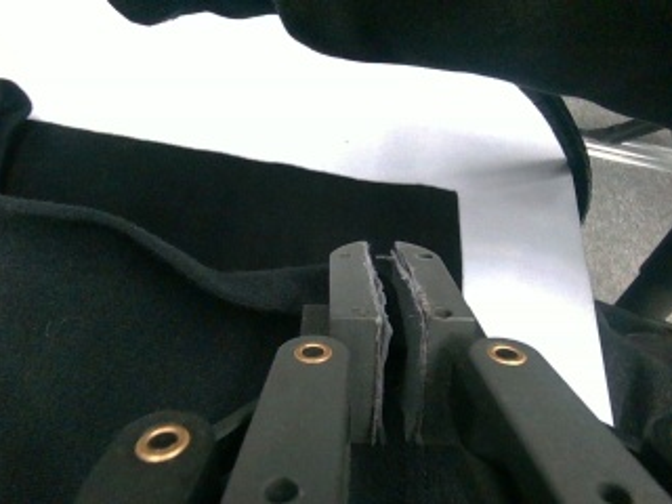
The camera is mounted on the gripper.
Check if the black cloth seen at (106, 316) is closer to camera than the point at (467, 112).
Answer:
yep
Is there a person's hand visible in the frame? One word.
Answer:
No
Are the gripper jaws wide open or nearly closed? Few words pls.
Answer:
nearly closed
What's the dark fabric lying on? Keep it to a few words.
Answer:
a white surface
